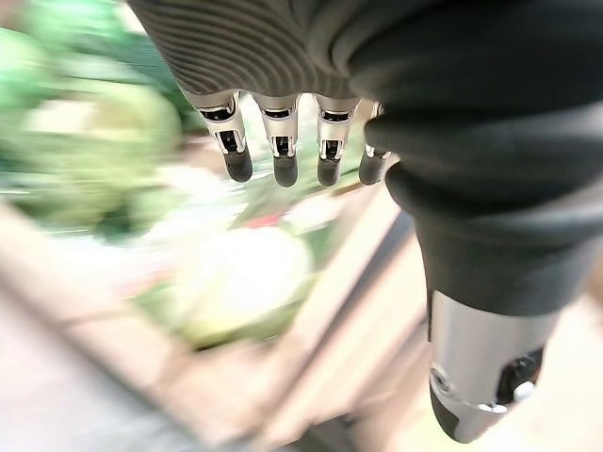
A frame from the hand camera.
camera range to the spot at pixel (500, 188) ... 4.9 centimeters
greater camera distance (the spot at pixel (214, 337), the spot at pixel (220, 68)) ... The spot at pixel (214, 337)
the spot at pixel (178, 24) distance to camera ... 6.2 centimeters
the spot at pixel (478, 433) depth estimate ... 8.2 centimeters
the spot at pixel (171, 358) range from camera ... 17.7 centimeters
